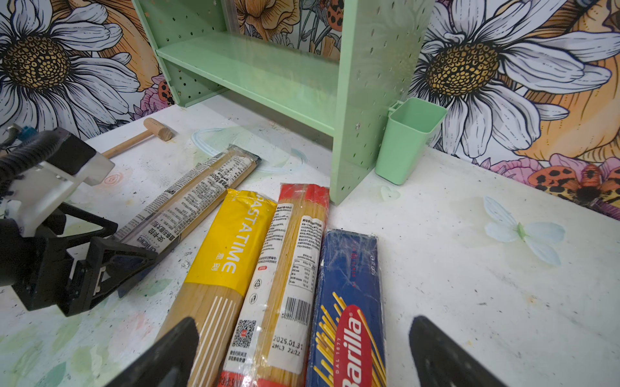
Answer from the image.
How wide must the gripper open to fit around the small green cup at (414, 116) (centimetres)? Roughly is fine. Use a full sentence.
To grasp the small green cup at (414, 116), the gripper must open about 6 cm.
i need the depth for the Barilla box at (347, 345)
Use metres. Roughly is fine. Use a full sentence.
The Barilla box at (347, 345) has a depth from the camera of 0.19 m.
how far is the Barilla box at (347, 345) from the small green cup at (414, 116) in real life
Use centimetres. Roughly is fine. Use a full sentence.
In the real scene, the small green cup at (414, 116) and the Barilla box at (347, 345) are separated by 34 cm, point to point.
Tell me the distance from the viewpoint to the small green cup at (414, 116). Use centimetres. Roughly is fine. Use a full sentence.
The small green cup at (414, 116) has a depth from the camera of 36 cm.
